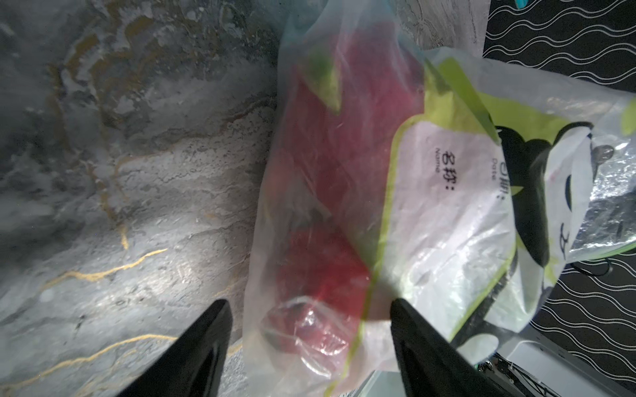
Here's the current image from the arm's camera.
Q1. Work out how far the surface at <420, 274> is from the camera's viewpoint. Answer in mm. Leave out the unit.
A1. 105

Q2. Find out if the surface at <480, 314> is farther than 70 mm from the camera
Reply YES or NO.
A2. YES

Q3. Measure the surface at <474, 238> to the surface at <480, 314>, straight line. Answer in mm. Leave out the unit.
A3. 48

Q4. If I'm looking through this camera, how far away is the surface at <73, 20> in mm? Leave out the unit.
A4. 90

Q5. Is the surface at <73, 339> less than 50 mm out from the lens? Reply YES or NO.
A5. NO

